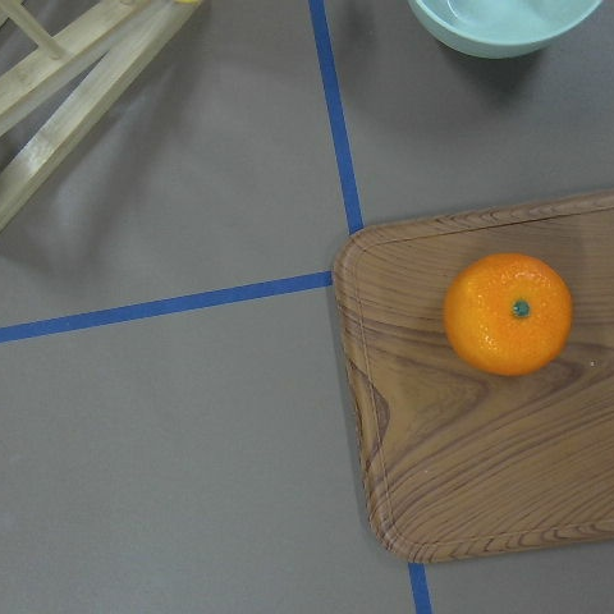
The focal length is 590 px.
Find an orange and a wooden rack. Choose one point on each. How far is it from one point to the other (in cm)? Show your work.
Orange: pixel (505, 314), depth ≈ 32.9 cm
Wooden rack: pixel (21, 117), depth ≈ 35.0 cm
Offset across the image ≈ 30.2 cm
Depth offset = 35.0 - 32.9 = 2.1 cm
Straight-line distance = sqrt(offset across the image^2 + depth offset^2) = sqrt(30.2^2 + 2.1^2) = 30.3 cm
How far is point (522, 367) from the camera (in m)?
0.333
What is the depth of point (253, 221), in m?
0.407
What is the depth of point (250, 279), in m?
0.403
